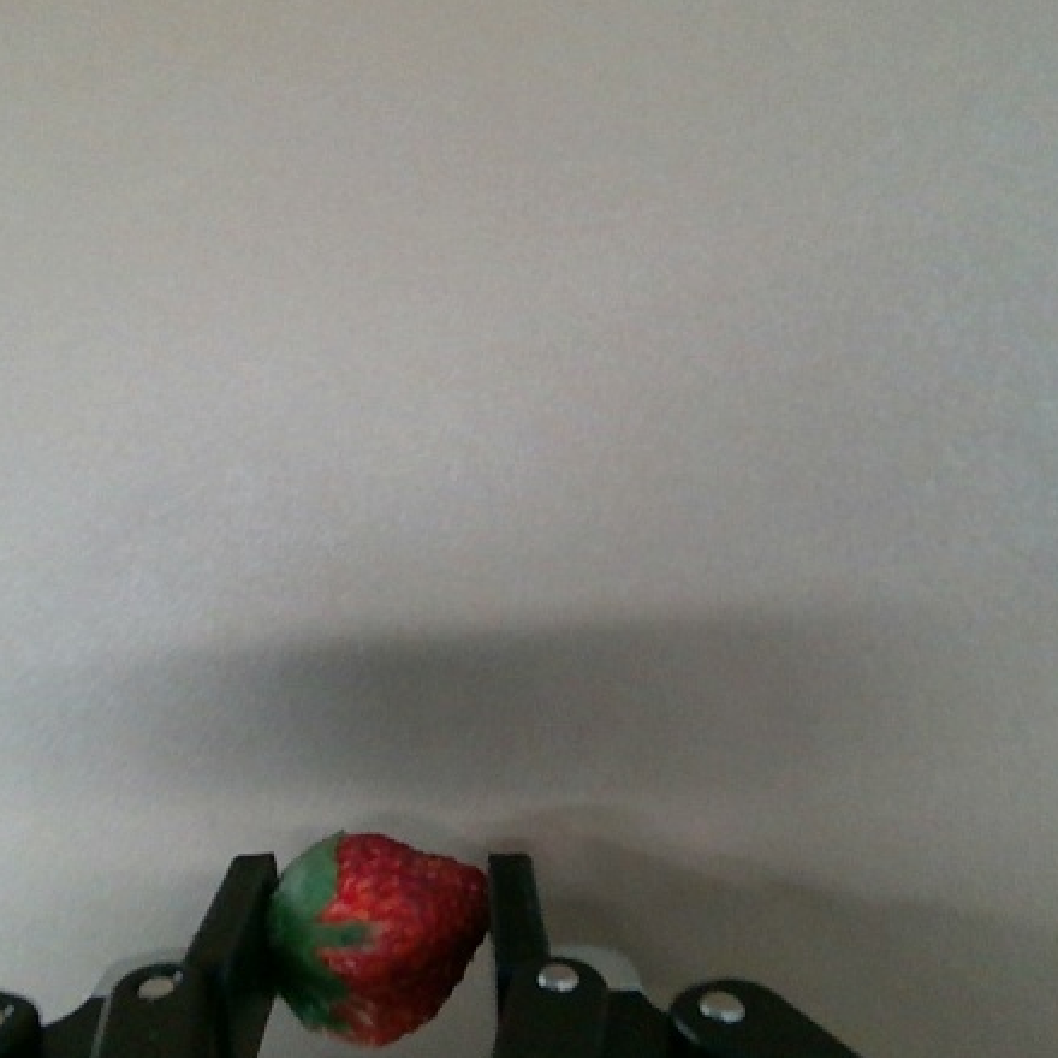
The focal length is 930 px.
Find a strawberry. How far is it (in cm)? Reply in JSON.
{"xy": [381, 938], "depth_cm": 13.7}
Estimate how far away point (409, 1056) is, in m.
0.180
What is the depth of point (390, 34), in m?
0.179
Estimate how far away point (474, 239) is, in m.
0.172
